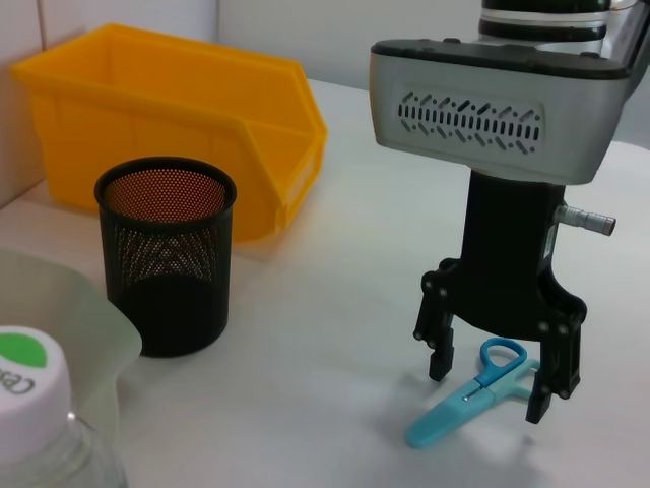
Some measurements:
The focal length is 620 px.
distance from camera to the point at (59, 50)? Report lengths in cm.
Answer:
50.4 centimetres
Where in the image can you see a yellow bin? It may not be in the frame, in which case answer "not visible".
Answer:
(164, 122)
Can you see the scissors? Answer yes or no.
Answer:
yes
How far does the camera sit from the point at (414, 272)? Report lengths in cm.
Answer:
50.9 centimetres
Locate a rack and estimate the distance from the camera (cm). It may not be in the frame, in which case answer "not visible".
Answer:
not visible
